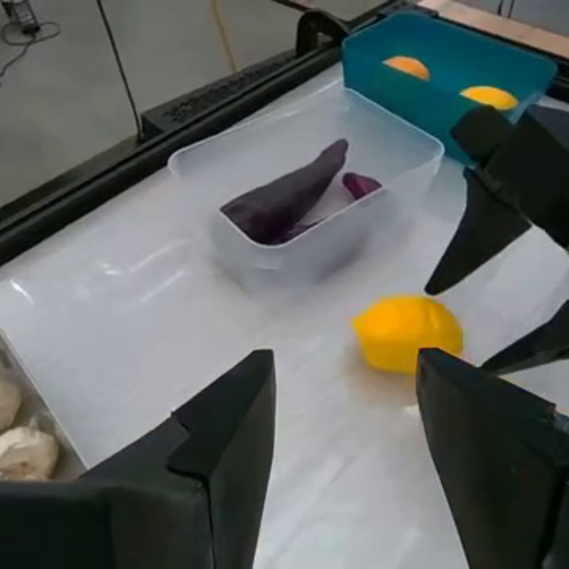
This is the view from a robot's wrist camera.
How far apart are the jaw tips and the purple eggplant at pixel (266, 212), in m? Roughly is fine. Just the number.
0.28

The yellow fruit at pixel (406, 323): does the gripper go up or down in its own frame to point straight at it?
down

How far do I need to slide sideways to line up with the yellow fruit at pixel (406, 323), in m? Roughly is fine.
right 0.06

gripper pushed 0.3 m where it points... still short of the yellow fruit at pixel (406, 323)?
No

